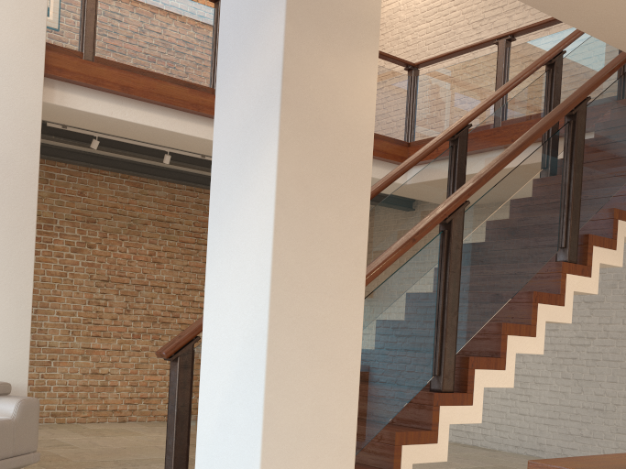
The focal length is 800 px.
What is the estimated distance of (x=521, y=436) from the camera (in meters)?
8.77

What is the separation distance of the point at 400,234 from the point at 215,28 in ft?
10.3

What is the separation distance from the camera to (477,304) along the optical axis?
166 inches

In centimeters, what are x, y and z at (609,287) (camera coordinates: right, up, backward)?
(303, -55, -823)

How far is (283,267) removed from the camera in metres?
2.84

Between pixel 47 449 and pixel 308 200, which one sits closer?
pixel 308 200

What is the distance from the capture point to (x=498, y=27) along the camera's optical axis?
9926 millimetres

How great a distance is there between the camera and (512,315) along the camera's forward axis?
14.9ft

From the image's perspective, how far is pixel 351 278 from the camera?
3.03 metres

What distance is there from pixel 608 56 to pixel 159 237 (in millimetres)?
5631

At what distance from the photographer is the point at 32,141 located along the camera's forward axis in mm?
6102

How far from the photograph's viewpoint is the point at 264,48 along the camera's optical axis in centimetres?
300

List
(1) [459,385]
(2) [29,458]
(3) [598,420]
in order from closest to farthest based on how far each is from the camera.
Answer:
(1) [459,385], (2) [29,458], (3) [598,420]

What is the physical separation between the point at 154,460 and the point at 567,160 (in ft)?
14.1

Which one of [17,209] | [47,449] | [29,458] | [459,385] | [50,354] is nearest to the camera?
[459,385]

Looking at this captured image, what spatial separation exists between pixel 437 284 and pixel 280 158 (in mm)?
1487

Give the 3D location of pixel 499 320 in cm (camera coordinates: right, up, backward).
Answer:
(107, -49, -460)

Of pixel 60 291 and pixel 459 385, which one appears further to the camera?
pixel 60 291

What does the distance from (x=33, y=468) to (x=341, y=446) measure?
13.4 feet

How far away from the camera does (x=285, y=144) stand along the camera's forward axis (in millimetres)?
2880

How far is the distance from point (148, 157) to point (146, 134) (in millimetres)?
1118

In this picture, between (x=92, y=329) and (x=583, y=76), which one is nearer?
(x=583, y=76)

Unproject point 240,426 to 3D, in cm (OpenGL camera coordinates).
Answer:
(-26, -69, -283)
